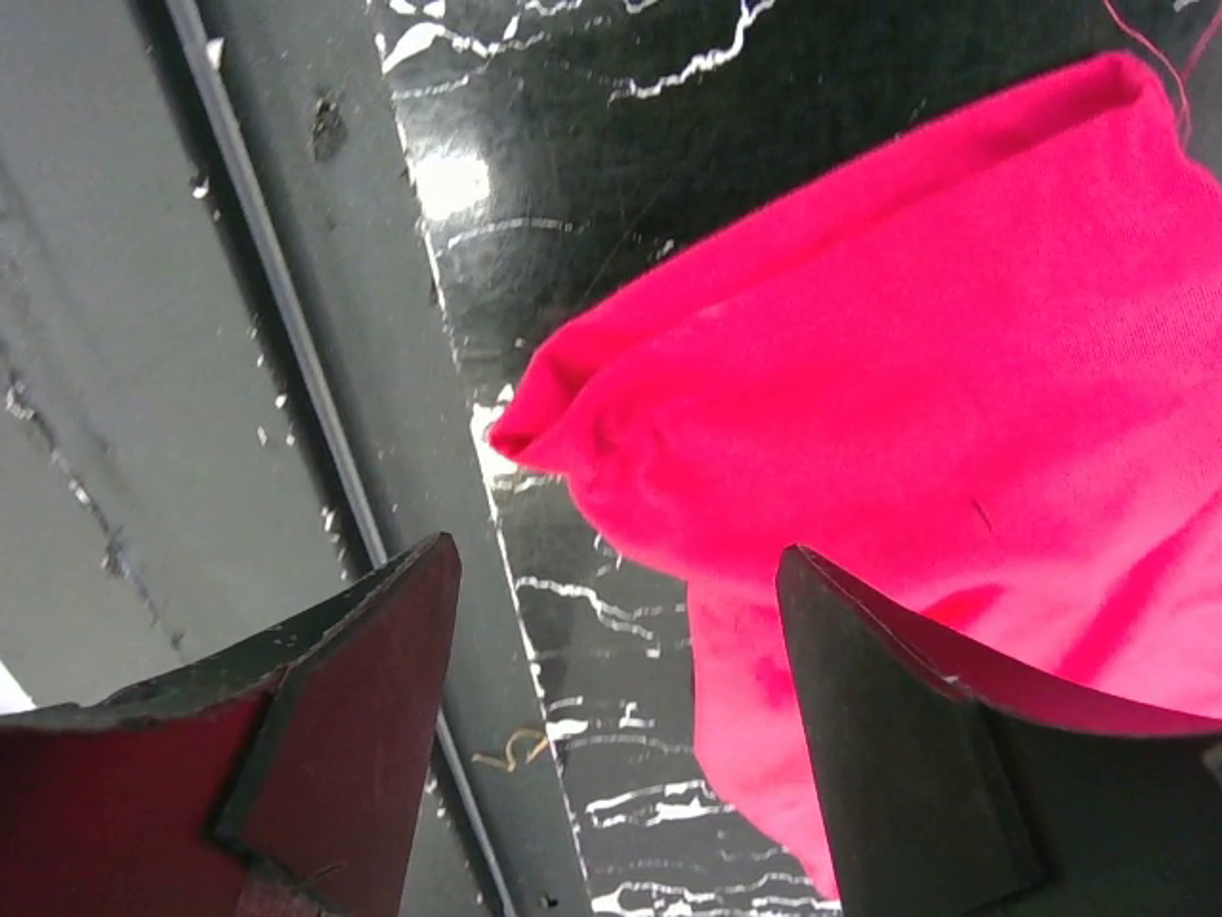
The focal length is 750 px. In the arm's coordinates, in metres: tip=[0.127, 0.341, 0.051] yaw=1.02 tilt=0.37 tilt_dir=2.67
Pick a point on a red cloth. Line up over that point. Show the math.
Red cloth: pixel (936, 373)
Where the gripper would land: (614, 502)
Gap right in the picture: about 0.069 m
Gap up in the picture: about 0.029 m
Picture right, in the arm's axes = (cos(yaw), sin(yaw)) = (cos(1.02), sin(1.02)) = (0.523, 0.852)
Picture up, in the arm's axes = (-sin(yaw), cos(yaw)) = (-0.852, 0.523)
Move = gap right * picture right + gap up * picture up = 0.069 * (0.523, 0.852) + 0.029 * (-0.852, 0.523) = (0.011, 0.074) m
Target = tip + move = (0.127, 0.341) + (0.011, 0.074) = (0.138, 0.415) m
Distance to move = sqrt(0.011^2 + 0.074^2) = 0.075 m
Lined up to begin with (within 0.02 m)? 0.075 >= 0.02, so no
